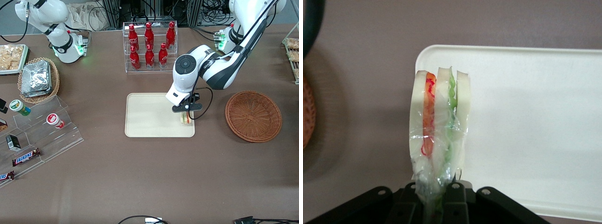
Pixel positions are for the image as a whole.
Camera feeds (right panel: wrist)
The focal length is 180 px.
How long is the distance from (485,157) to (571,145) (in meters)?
0.135

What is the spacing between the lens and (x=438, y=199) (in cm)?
11.2

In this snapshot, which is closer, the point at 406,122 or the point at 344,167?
the point at 406,122

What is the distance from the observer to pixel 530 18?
0.258 metres

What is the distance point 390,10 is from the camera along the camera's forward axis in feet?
0.912

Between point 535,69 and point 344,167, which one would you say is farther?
point 344,167

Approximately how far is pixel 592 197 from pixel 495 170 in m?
0.162

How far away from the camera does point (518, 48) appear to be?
0.262 metres

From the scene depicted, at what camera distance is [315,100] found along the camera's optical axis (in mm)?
318

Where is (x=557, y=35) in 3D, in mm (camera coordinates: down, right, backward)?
(-114, 149, -258)

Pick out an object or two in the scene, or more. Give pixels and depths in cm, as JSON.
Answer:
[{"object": "sandwich", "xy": [439, 121], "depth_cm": 14.0}, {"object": "tray", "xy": [527, 126], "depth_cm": 28.5}]

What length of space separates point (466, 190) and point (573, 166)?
252 mm

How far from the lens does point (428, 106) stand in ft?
0.480

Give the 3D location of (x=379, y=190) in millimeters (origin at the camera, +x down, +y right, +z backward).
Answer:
(46, -45, -109)

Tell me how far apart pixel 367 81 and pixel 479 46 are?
19.3cm

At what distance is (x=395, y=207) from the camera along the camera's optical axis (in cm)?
9.0

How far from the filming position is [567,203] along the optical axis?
0.302 metres

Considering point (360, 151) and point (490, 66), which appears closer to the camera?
point (490, 66)
